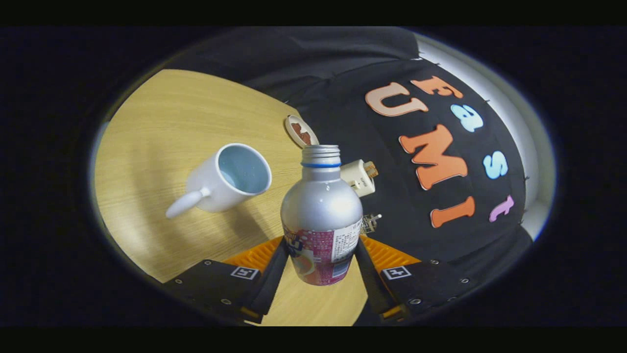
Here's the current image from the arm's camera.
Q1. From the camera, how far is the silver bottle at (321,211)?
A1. 10 cm.

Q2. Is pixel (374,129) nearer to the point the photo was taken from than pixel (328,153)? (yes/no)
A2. No.

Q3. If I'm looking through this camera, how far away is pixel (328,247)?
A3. 11 cm.

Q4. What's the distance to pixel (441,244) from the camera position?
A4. 57 cm.

